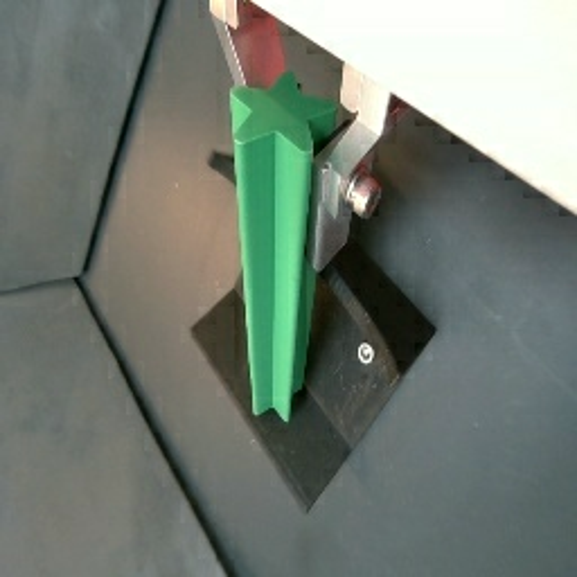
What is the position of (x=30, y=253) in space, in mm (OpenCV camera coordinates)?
(-268, -28, 371)

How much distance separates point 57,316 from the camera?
0.378 meters

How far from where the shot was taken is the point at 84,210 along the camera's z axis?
355 mm

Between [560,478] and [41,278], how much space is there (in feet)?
1.509

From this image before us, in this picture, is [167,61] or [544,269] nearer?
[544,269]

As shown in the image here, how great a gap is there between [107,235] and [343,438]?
282 millimetres

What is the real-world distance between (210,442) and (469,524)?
0.197m

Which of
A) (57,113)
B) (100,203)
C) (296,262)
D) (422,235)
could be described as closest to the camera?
(296,262)

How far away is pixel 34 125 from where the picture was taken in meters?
0.319

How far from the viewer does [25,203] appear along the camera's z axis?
1.143 ft

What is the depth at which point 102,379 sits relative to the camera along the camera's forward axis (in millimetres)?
350

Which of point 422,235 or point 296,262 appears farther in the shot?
point 422,235

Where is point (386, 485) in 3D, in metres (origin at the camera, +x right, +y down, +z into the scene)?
(0.065, 0.092, 0.217)

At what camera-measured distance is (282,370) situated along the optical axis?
0.193 metres

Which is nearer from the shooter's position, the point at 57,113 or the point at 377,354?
the point at 377,354

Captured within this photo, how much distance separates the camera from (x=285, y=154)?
118 mm

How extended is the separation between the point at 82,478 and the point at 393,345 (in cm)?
30.4

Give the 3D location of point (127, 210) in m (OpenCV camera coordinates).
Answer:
(-0.150, -0.056, 0.339)

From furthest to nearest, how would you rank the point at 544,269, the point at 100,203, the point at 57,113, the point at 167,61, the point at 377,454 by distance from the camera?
the point at 100,203
the point at 57,113
the point at 167,61
the point at 377,454
the point at 544,269

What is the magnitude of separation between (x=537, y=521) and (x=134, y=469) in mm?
301

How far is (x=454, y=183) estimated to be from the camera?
7.27 inches

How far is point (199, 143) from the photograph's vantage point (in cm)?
28.2

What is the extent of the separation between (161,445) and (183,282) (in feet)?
0.411
